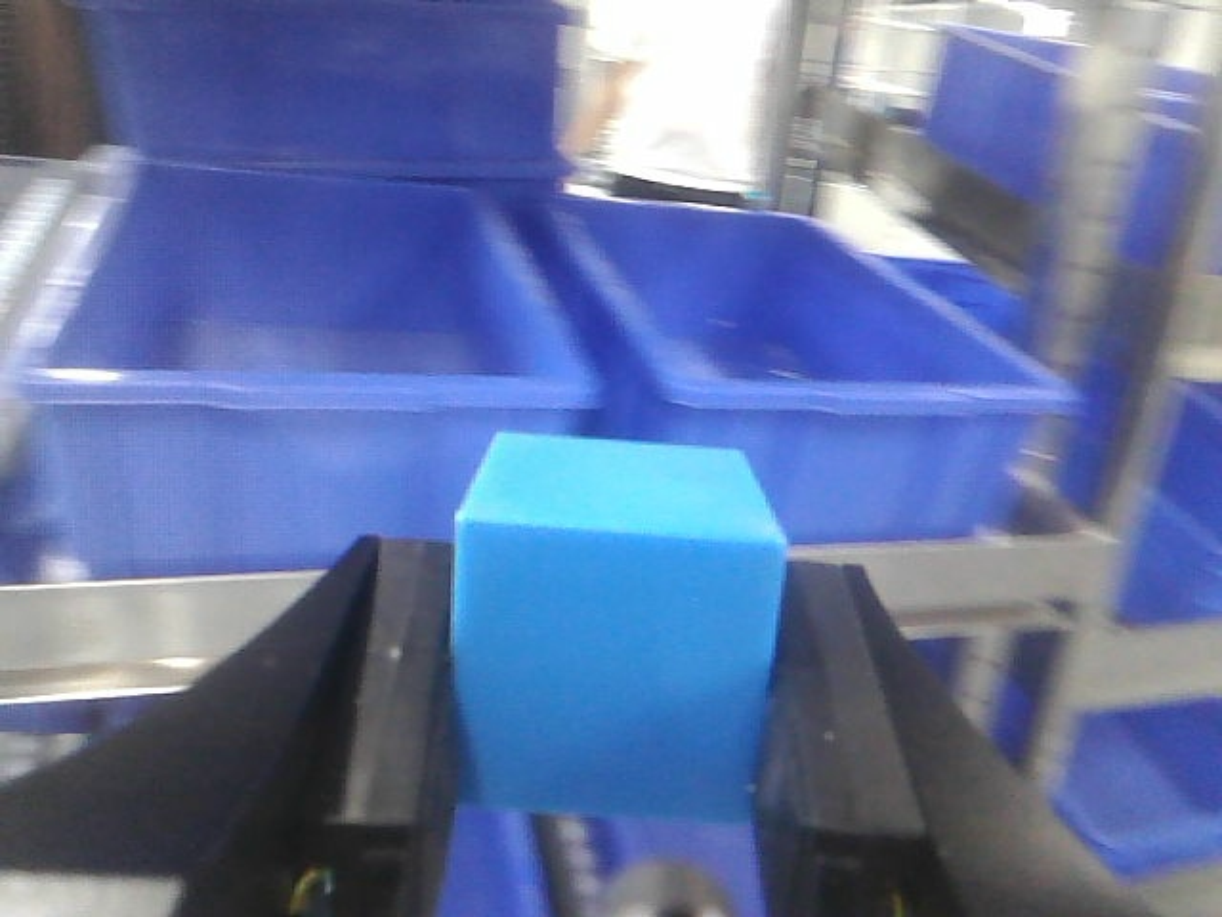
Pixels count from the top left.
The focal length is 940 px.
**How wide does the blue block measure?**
~3.5 centimetres

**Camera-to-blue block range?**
~10.1 centimetres

